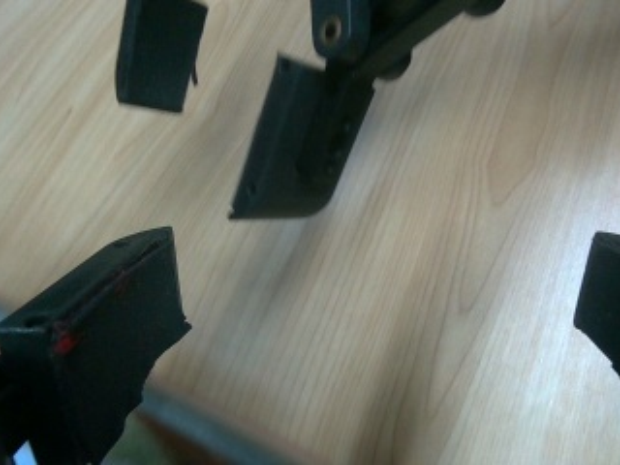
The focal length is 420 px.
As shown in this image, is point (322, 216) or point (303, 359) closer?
point (303, 359)

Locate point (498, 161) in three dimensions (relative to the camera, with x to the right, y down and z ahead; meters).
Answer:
(0.101, -0.038, 0.218)

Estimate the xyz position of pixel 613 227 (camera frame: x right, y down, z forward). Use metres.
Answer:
(0.147, -0.002, 0.192)

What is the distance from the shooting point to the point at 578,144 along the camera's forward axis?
0.212 meters

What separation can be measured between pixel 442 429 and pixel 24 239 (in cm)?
25.7

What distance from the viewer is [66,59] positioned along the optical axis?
321mm

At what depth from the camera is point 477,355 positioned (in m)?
0.184

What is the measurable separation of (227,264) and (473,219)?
13.0cm

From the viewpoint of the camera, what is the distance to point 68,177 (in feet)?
0.904

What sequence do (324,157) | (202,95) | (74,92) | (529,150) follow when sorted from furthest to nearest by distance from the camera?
(74,92)
(202,95)
(529,150)
(324,157)

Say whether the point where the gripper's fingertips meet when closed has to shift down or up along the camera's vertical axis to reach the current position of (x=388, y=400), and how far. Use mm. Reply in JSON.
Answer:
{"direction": "down", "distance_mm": 67}

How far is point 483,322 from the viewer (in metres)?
0.189

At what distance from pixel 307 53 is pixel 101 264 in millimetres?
241

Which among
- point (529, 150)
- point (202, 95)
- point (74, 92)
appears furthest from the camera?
point (74, 92)

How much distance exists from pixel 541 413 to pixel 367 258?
10.3cm

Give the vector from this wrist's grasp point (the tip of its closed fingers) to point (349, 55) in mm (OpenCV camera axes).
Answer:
(-9, -43, -28)

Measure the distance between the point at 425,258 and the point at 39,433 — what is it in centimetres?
17.6

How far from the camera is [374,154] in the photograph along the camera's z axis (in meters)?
0.235

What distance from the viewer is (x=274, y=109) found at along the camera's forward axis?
9.0 centimetres

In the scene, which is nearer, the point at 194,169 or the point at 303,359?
the point at 303,359

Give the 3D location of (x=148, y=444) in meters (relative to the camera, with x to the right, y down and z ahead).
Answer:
(-0.073, 0.096, 0.195)

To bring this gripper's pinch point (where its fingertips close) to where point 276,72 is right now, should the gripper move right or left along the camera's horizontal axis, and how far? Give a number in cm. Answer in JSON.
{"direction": "left", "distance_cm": 2.5}

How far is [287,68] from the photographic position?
0.287 feet

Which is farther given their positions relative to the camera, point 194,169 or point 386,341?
point 194,169

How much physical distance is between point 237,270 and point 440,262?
0.105 meters

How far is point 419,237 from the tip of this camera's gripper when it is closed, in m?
0.106

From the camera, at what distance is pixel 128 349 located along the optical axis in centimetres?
6.8
